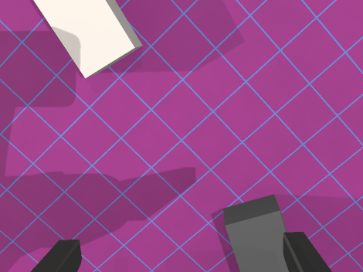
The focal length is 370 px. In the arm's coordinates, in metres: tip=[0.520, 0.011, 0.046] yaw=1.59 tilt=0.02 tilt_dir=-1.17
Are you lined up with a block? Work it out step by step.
Block: pixel (261, 253)
Spot straight below the gripper: (192, 149)
Gap right in the image ≈ 0.045 m
Gap up in the image ≈ -0.066 m
Image right, in the arm's axes = (cos(yaw), sin(yaw)) = (cos(1.59), sin(1.59)) = (-0.019, 1.000)
Image up, in the arm's axes = (-sin(yaw), cos(yaw)) = (-1.000, -0.019)
Move = gap right × image right + gap up × image up = 0.045 × (-0.019, 1.000) + (-0.066) × (-1.000, -0.019) = (0.065, 0.046) m
Target = tip + move = (0.520, 0.011) + (0.065, 0.046) = (0.585, 0.057) m
Length of the move = √(0.065² + 0.046²) = 0.080 m
Lined up (within 0.02 m)? 0.080 ≥ 0.02, so no
